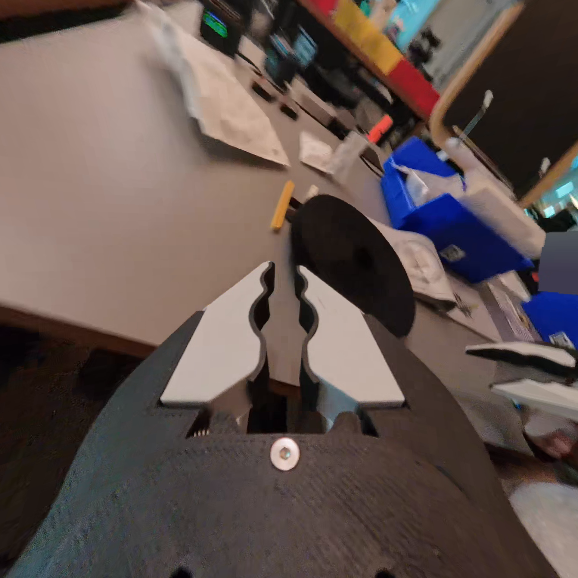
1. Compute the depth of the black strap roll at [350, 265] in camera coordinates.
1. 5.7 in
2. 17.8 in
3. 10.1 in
3. 10.1 in
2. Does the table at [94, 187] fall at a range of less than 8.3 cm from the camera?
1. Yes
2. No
2. No
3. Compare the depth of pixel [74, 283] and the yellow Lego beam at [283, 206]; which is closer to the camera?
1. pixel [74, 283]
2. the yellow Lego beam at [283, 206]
1. pixel [74, 283]
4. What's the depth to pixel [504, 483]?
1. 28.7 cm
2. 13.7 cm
1. 28.7 cm
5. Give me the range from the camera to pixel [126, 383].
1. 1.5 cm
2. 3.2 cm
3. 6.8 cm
3. 6.8 cm
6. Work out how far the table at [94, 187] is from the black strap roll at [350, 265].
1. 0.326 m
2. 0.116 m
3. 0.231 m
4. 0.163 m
3. 0.231 m
